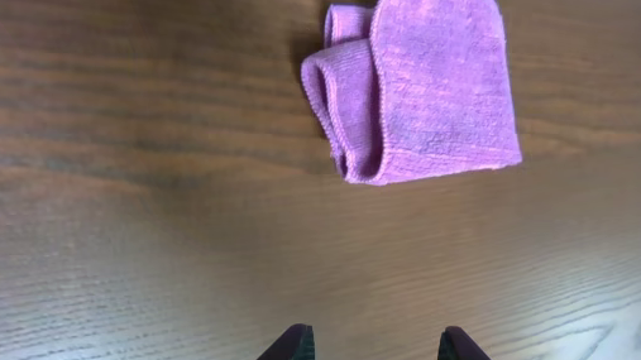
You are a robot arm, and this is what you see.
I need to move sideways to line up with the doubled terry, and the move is 2 cm to the right.
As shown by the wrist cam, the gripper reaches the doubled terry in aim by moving up.
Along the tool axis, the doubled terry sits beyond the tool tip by 18 cm.
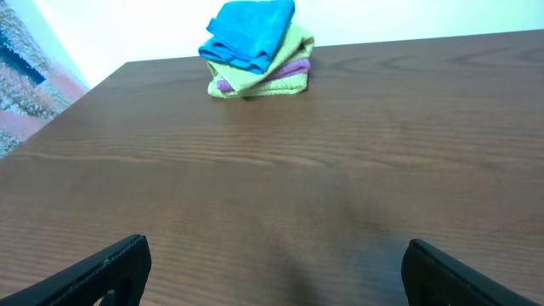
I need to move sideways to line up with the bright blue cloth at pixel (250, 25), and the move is 4 cm to the left.
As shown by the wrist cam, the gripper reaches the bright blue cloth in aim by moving up.
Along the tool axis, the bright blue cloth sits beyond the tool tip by 41 cm.
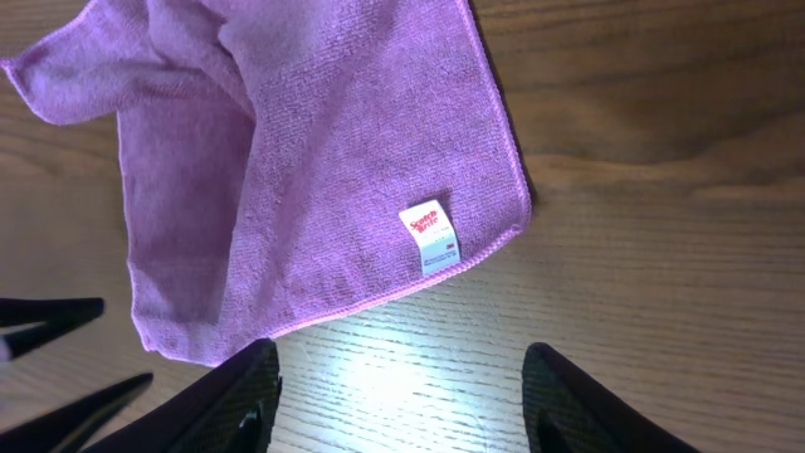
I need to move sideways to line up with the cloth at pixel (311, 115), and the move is 4 cm to the left.
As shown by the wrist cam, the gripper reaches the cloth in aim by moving up.
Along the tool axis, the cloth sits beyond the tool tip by 13 cm.
